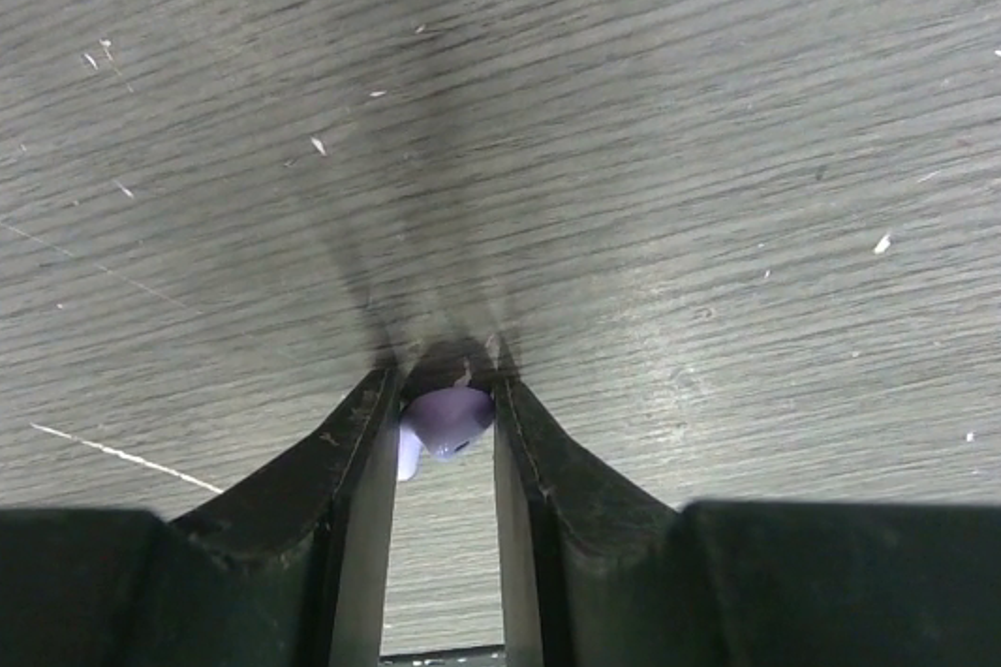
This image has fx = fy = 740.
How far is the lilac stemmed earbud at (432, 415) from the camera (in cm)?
15.2
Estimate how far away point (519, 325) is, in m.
0.14
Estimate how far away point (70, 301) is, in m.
0.14
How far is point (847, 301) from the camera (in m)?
0.13
